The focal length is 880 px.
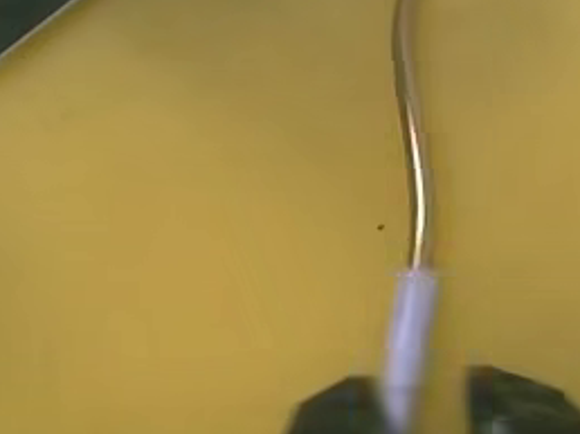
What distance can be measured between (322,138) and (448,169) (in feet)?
0.06

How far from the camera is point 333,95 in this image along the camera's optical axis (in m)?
0.13

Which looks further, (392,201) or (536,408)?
(392,201)

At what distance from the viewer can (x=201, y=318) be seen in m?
0.11

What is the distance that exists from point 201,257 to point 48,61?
42 millimetres

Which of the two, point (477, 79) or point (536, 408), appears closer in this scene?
point (536, 408)

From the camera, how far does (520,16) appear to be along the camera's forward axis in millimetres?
130

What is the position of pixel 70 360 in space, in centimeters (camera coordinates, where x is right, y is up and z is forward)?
(-2.7, -1.8, 11.1)

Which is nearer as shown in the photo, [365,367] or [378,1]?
[365,367]

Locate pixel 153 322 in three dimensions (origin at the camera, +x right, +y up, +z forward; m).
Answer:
(-0.017, -0.014, 0.113)

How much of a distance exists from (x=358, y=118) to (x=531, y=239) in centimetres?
2.9

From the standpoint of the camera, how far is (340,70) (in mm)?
128

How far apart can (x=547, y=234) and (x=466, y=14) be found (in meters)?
0.04

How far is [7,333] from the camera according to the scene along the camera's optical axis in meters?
0.12

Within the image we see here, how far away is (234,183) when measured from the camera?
123mm

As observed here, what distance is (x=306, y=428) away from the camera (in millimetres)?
88

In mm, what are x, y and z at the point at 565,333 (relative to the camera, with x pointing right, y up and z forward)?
(34, -14, 107)

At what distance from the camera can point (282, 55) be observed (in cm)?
13.2

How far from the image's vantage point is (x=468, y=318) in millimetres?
107

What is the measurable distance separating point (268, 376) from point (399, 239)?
0.082ft

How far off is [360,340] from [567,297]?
1.07 inches
